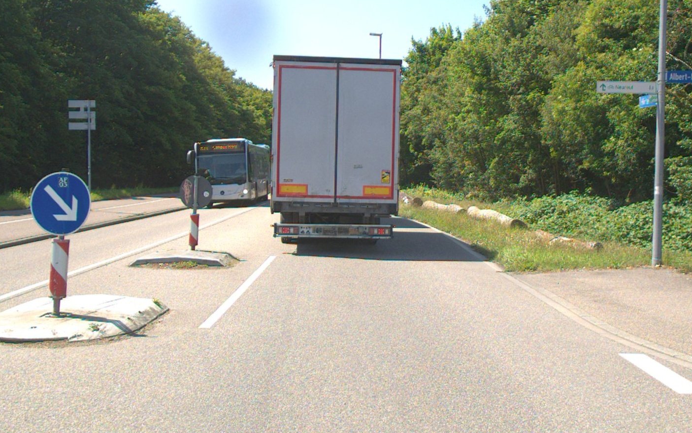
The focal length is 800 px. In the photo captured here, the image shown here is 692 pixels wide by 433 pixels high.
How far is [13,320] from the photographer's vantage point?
7790mm

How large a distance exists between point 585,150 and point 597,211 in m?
7.98

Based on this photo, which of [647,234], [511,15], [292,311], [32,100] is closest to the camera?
[292,311]

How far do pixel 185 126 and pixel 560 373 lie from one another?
196 feet

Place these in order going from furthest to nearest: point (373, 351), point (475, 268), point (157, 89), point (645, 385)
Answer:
point (157, 89), point (475, 268), point (373, 351), point (645, 385)

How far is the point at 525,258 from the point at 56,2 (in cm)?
4225

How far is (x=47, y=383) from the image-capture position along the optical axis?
611 centimetres

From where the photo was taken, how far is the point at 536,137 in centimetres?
3505

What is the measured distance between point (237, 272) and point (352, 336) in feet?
17.8

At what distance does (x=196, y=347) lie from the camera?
24.2 ft

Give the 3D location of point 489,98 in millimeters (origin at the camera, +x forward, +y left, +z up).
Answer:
(38310, -7005, 5445)

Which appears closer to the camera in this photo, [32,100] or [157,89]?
[32,100]

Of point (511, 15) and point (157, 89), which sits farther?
point (157, 89)

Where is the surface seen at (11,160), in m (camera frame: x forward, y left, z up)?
(40.51, 16.74, 2.69)

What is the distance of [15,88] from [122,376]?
1568 inches

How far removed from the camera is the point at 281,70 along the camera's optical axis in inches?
603

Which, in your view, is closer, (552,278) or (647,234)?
(552,278)

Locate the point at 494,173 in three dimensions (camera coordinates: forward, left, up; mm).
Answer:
(39015, -7347, 2015)

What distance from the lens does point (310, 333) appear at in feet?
26.2

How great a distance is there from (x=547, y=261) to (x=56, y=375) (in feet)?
31.1

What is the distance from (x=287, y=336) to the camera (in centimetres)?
781

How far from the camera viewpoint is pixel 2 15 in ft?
136

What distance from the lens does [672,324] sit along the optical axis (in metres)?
8.46
